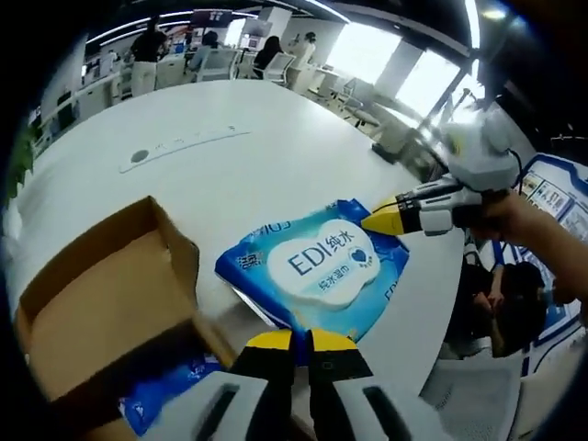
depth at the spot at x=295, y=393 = 15 cm
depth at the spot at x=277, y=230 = 16 cm
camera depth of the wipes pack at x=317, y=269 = 15 cm
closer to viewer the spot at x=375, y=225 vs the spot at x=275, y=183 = The spot at x=375, y=225
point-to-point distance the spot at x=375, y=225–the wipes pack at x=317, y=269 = 9 cm
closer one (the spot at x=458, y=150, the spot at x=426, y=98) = The spot at x=458, y=150
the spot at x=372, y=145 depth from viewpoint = 54 cm
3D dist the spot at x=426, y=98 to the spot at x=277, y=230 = 436 cm
